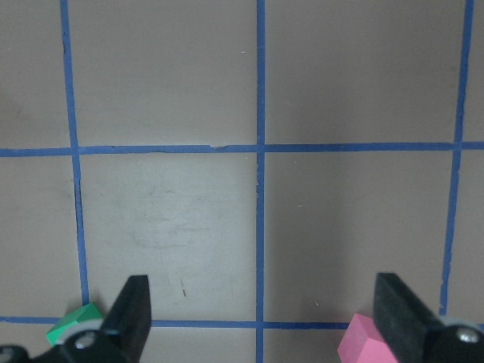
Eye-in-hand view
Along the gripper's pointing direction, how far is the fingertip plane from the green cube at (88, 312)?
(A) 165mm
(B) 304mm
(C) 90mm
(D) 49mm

B

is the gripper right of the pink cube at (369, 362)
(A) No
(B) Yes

A

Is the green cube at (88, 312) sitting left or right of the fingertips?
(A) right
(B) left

B

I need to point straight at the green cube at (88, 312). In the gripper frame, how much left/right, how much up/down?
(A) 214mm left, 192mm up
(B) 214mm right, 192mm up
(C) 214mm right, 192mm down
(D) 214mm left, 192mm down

D

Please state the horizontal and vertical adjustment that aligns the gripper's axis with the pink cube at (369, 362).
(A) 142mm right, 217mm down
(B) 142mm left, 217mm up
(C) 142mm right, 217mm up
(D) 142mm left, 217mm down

A

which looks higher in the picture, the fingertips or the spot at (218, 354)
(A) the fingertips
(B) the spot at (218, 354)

A

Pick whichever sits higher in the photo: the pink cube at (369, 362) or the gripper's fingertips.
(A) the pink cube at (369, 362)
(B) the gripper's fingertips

B

